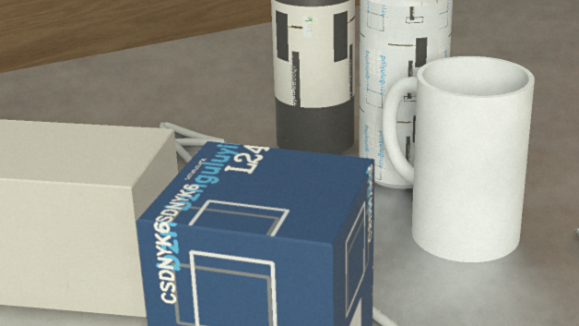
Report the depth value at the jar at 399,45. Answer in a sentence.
I'd say 22.9 in.

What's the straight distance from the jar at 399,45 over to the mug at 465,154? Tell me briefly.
About 3.9 in, straight-line.

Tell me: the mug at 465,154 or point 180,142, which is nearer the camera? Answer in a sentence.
The mug at 465,154 is nearer.

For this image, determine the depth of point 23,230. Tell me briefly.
Maybe 19.6 in.

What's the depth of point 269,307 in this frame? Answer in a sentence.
That's 13.2 in.

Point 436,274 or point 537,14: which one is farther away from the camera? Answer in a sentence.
Point 537,14 sits farther back.

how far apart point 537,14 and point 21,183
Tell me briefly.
Roughly 26.1 in.

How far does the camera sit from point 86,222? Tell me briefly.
19.2 in.

